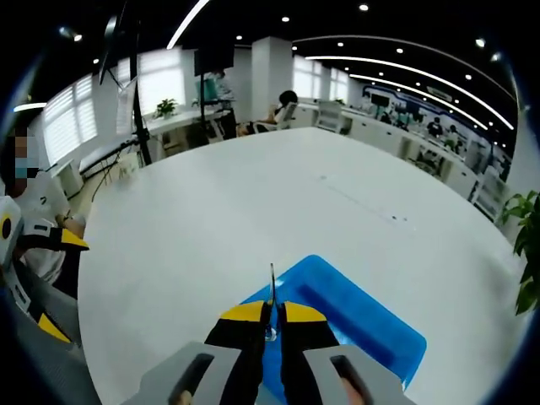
The distance between the lens and point (372, 276) is 0.21 m.
The distance between the lens and point (225, 107) is 2.03 m.
The distance between the lens and point (196, 266) is 0.22 m.
The distance between the lens and point (168, 325) is 0.15 m.
The distance between the lens and point (162, 80) is 2.54 m.
The distance between the lens and point (255, 228) is 0.29 m.
The depth at point (153, 278) is 0.20 m.
A straight line from point (372, 276) to point (168, 325) would be 0.27 m long.
